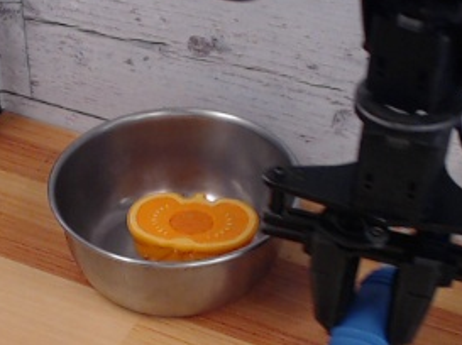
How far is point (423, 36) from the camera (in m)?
0.34
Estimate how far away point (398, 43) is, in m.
0.35
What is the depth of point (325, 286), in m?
0.43
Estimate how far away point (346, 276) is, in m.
0.43
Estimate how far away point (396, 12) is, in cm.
35.0
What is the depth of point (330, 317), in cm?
44.0
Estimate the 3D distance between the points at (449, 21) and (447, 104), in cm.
3.1
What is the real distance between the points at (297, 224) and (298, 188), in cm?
1.9
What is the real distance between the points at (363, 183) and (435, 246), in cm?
4.0
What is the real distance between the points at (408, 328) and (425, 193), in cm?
6.6
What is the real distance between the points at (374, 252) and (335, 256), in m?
0.02
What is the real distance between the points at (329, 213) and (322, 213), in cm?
0.3
